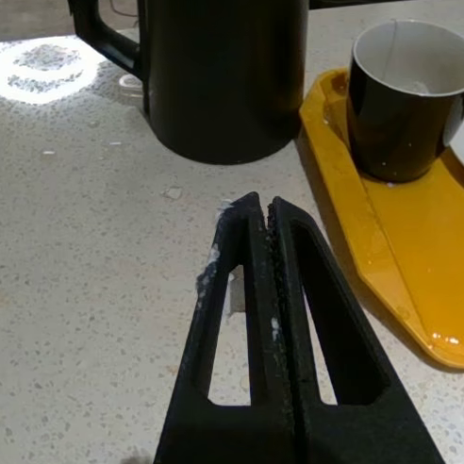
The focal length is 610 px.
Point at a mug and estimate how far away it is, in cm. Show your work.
Pixel: (415, 62)
Endpoints: (402, 181), (423, 21)
Span in the image = √((423 − 402)² + (181 − 21)²) = 161 px
True span ≈ 11.9 cm
Distance from the camera = focal length × true span / span in the image = 610 × 11.9 / 161 = 45.1 cm
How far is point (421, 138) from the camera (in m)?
0.433
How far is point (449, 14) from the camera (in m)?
0.631
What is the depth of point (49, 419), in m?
0.362
